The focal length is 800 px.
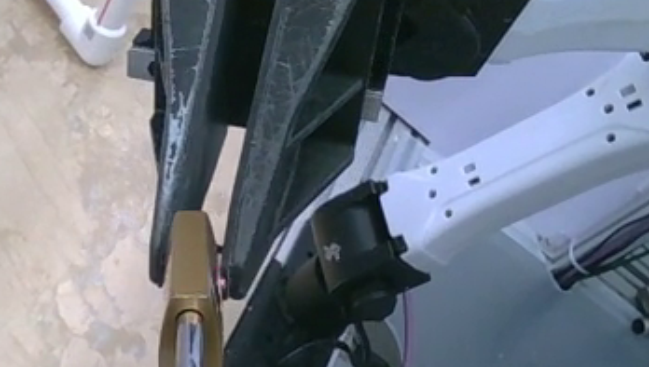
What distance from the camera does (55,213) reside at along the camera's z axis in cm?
60.8

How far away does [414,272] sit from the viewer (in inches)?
22.52

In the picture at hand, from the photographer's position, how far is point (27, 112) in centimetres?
64.3

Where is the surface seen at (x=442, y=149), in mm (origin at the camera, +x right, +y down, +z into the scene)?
(128, -35, 919)

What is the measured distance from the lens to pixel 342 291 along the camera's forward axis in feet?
1.919

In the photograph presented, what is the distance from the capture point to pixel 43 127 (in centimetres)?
64.5

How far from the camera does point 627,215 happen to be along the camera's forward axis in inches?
34.82

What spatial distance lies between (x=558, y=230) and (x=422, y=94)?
0.217m

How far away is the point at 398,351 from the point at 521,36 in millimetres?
397

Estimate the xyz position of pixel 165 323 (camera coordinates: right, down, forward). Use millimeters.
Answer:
(-31, 27, 150)

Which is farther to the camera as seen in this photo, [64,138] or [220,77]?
[64,138]

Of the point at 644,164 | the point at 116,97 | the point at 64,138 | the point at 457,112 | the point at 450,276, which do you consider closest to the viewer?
the point at 644,164

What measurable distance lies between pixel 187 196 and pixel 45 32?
1.881 ft

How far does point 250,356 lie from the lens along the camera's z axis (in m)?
0.620

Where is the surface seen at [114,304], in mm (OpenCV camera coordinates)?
(-161, 92, 593)

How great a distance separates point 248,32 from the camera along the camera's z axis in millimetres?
221

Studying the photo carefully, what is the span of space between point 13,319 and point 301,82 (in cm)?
42.7

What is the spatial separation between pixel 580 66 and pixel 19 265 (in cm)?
54.6

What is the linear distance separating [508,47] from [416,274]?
0.791 feet

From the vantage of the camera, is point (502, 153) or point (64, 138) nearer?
point (502, 153)

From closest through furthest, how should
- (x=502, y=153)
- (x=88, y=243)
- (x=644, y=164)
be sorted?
(x=644, y=164) < (x=502, y=153) < (x=88, y=243)

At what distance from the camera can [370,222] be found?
581 millimetres

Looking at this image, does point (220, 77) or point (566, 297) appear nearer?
point (220, 77)
